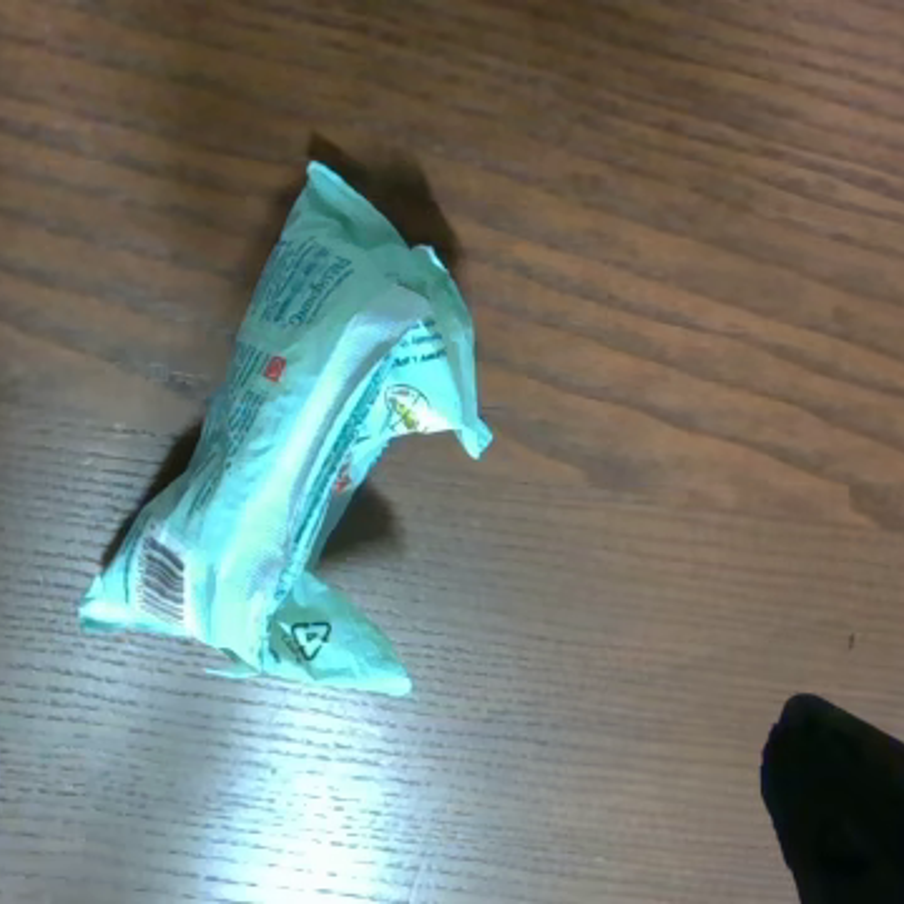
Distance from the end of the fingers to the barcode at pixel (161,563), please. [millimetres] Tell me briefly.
About 98 millimetres from the barcode at pixel (161,563).
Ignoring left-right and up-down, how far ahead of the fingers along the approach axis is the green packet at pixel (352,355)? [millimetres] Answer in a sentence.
The green packet at pixel (352,355) is 89 millimetres ahead.
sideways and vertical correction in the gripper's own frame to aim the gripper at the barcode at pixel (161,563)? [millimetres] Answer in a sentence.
The alignment correction needed for the barcode at pixel (161,563) in the tool frame is 46 millimetres to the left and 30 millimetres down.
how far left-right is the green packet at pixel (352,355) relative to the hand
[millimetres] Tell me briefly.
Estimate: 4 millimetres to the left.
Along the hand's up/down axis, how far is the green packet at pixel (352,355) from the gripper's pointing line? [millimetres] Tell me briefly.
16 millimetres up in the tool frame.
